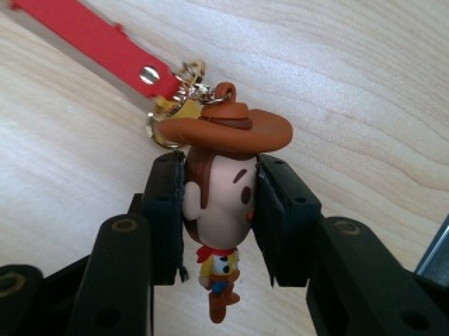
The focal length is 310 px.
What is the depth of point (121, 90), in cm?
14.4
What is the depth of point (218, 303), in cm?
9.9
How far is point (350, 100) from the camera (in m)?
0.155
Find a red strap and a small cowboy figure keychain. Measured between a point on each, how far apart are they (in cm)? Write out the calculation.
Red strap: pixel (100, 38), depth ~ 13.5 cm
Small cowboy figure keychain: pixel (236, 132), depth ~ 8.6 cm
Gap across the image ~ 7.1 cm
Depth gap = 13.5 - 8.6 = 4.9 cm
Distance = sqrt(gap across the image**2 + depth gap**2) = sqrt(7.1**2 + 4.9**2) = 8.6 cm
